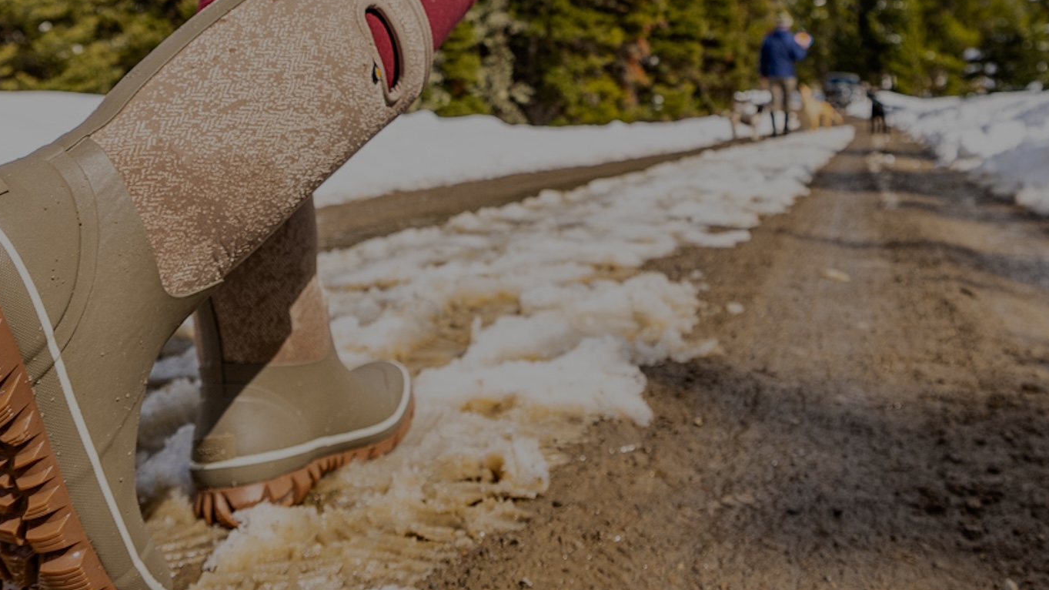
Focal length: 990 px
Question: From this vantage point, how far off is the spot at pixel (40, 271), in cm? Number only.
Answer: 48.2

Question: Check which of the tall rubber boot at (111, 274) and the second boot at (285, 383) is farther from the camera.
Answer: second boot

Question: The spot at pixel (257, 461) vs the spot at pixel (59, 523): is the first one nearer the camera? Answer yes or no.
Answer: no

Question: the camera and the spot at pixel (5, 464) more than 80 cm apart? Answer yes or no.
Answer: no

Question: Find the real distance, not the image one, between the tall rubber boot at (111, 274) and the second boot at (285, 383). I need it in cm. Number only.
Answer: 26.6

Question: Between the spot at pixel (5, 464) and the spot at pixel (40, 271), how far is it, in cm? Number only.
Answer: 9.3

